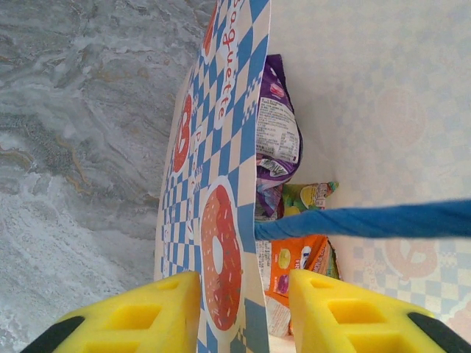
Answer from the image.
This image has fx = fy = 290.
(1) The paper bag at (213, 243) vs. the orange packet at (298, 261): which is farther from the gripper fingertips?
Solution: the orange packet
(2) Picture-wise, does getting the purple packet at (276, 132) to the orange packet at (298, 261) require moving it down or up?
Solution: down
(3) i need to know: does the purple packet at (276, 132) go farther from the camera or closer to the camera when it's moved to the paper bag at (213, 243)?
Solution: closer
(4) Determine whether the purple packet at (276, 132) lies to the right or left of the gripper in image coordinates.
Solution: right
